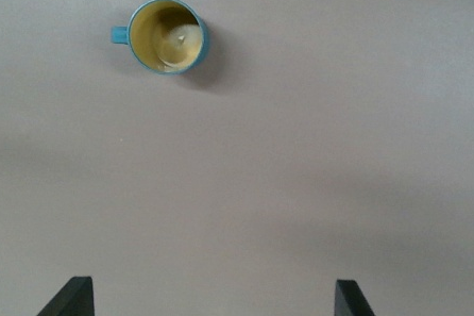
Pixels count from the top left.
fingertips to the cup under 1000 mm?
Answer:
Yes
